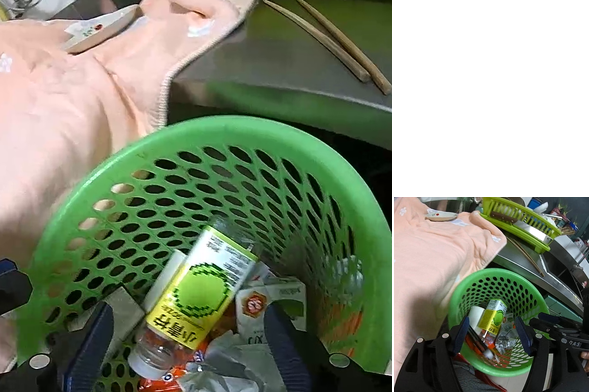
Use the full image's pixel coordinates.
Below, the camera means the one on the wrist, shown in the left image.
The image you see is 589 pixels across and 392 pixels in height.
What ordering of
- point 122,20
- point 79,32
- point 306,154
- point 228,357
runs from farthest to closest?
1. point 79,32
2. point 122,20
3. point 228,357
4. point 306,154

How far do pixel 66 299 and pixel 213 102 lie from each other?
0.216 meters

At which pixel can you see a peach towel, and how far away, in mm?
(28, 108), 398 mm

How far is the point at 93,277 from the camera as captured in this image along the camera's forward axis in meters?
0.253

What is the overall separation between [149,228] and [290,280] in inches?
5.98

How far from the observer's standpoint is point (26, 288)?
11.7cm

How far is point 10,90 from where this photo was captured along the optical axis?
0.485 metres

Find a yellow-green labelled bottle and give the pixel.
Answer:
(201, 295)

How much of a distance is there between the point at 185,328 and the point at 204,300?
0.030 m

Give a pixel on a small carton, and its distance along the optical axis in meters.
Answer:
(253, 317), 0.222 meters

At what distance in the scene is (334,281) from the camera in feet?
0.614

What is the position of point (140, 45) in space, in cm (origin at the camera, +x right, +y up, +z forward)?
(-6.6, 18.9, 30.7)

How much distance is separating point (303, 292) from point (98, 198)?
0.204m

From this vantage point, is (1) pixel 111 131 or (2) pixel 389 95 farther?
(1) pixel 111 131

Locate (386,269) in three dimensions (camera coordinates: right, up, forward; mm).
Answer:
(91, -31, 107)

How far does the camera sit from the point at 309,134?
0.618 feet

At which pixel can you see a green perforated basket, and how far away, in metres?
[106,181], 0.245 metres

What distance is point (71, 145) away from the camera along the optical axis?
0.252 meters

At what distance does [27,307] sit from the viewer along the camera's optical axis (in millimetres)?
187

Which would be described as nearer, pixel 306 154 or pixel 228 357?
pixel 306 154

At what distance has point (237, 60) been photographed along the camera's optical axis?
0.692 feet
